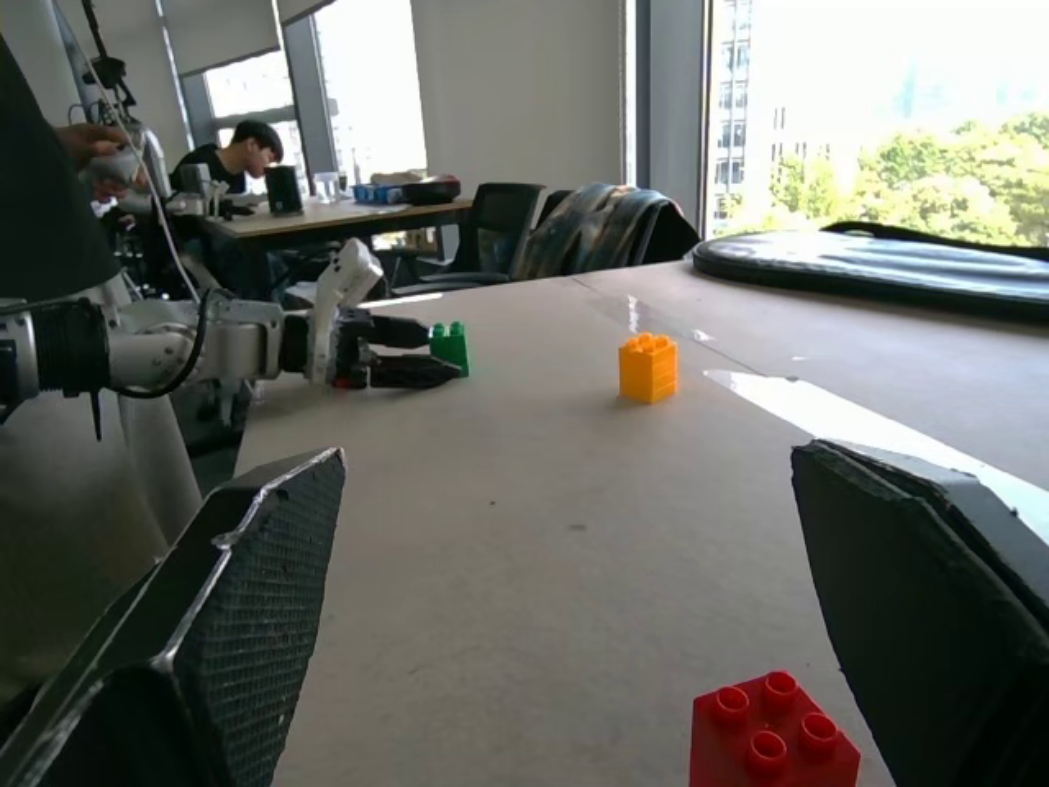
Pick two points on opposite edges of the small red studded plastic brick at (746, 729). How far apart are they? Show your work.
Real span ≈ 3.7 cm
Edges: (694, 729), (836, 729)
Span in pixels = 836 - 694 = 142 px
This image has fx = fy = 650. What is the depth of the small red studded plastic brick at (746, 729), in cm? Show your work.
Distance = focal length × real span / span in pixels = 650 × 3.7 / 142 = 16.9 cm
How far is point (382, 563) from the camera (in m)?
0.321
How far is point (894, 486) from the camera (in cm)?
7.7
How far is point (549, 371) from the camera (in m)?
0.547
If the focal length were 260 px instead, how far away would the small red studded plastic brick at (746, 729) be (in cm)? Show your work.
Distance = focal length × real span / span in pixels = 260 × 3.7 / 142 = 6.8 cm
